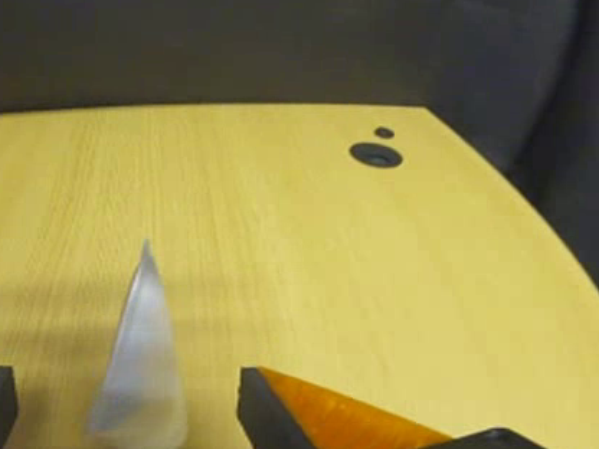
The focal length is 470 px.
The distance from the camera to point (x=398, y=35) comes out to 22 inches.
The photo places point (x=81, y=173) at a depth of 15 inches.
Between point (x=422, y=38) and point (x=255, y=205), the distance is 15 inches.
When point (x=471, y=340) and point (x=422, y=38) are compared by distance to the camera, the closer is point (x=471, y=340).
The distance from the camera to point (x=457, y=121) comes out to 29 inches.
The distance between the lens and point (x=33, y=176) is 15 inches.
